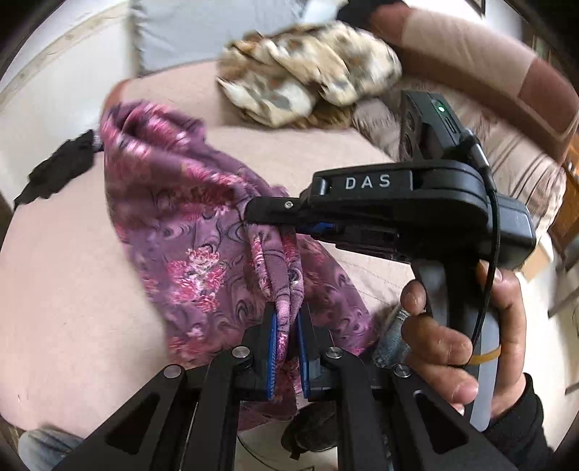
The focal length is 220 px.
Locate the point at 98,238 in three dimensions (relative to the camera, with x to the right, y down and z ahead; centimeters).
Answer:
(-34.1, -1.9, 29.1)

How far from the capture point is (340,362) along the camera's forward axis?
0.236 ft

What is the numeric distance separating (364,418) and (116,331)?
0.30 m

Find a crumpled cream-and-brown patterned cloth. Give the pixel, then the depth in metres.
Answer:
(311, 69), 0.424 metres

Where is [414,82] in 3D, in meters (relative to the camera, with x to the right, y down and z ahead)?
(0.391, -0.519, 0.463)

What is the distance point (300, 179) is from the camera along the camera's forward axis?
1.347 ft

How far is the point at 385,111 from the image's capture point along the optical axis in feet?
1.79

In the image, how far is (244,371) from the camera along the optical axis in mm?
71

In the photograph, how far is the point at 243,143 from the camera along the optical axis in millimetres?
493

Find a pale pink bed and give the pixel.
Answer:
[72, 290]

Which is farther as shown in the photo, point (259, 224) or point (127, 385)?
point (127, 385)

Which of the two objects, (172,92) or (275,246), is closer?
(275,246)

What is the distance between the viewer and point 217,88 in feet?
1.66

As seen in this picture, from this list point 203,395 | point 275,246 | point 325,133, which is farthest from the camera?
point 325,133

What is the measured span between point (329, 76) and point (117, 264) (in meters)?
0.61

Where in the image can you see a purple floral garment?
(202, 232)

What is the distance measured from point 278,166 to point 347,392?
43.7 cm

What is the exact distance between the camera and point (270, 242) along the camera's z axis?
0.14 metres

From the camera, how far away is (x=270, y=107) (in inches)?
19.54

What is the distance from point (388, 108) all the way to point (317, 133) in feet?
0.93
